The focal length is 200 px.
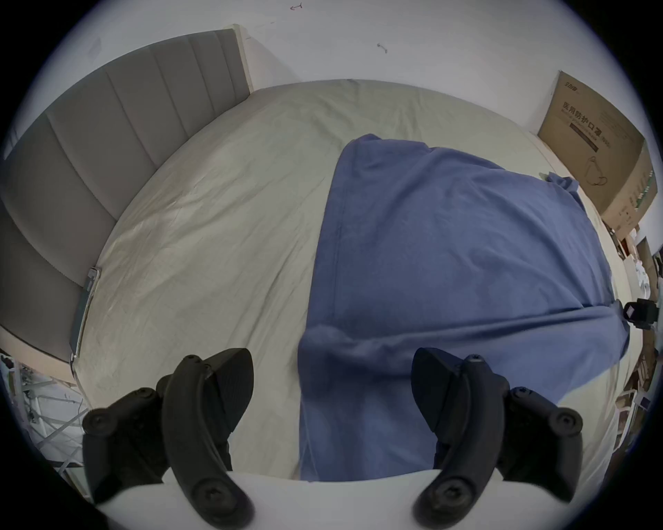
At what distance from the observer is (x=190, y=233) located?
0.623 feet

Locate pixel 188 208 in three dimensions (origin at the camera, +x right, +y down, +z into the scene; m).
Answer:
(-0.194, -0.078, 0.212)

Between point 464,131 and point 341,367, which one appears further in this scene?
point 464,131

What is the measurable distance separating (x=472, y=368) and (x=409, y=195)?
0.186 meters

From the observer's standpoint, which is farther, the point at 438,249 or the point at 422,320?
the point at 438,249

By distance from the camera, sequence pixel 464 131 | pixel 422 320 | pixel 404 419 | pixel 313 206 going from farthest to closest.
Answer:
pixel 464 131, pixel 313 206, pixel 422 320, pixel 404 419

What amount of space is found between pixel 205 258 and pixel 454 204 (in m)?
0.276

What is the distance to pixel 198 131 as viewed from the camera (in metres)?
0.393

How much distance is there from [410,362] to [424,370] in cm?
3.5

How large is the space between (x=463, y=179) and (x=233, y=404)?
1.061 ft

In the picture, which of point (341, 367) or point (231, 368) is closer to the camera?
point (231, 368)

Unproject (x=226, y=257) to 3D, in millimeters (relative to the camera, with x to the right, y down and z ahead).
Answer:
(-101, -8, 170)

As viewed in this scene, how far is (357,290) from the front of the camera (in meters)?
0.148

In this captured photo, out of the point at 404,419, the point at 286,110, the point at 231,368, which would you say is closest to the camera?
the point at 231,368

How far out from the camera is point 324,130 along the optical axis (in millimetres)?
282

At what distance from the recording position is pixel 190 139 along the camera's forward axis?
36.9 centimetres

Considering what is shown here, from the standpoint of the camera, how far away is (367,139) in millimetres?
261

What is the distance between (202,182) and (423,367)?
341 millimetres

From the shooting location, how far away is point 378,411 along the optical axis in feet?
0.338

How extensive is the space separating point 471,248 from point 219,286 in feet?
0.791

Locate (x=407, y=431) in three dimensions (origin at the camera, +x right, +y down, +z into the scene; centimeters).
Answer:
(5.0, 11.0, 9.4)

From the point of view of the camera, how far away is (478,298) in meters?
0.139

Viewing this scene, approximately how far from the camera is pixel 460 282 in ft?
0.484
